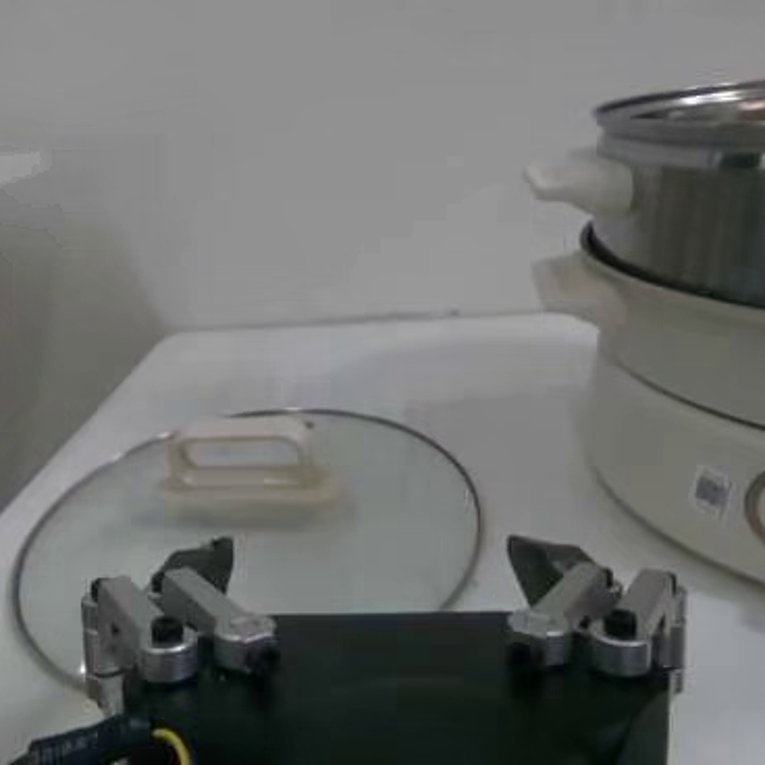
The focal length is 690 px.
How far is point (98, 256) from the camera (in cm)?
75.2
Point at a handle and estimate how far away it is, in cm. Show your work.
Position in the image: (587, 181)
Opposite edges: (529, 181), (632, 181)
Apparent span = 632 - 529 = 103 px
Physical span: about 5.1 cm
Depth = focal length * physical span / apparent span = 690 * 5.1 / 103 = 34.2 cm
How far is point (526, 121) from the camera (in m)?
0.65
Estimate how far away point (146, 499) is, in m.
0.47
